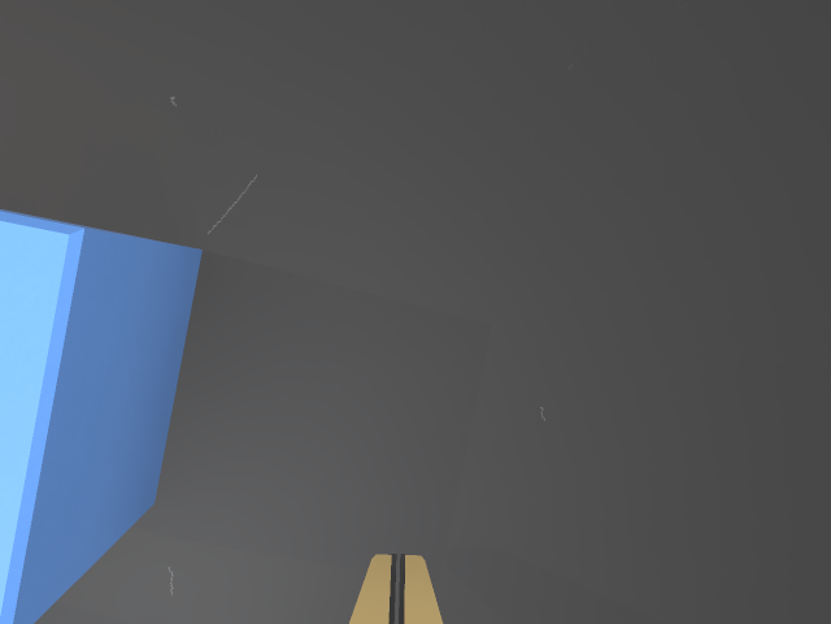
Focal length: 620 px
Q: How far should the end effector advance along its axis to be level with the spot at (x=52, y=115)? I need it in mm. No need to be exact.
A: 42
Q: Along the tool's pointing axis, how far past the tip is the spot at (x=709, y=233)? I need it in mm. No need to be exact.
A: 42
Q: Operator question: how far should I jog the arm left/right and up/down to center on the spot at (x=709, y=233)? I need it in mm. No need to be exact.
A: 73 to the right, then 59 up
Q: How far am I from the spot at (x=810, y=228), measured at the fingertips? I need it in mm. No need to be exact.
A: 122
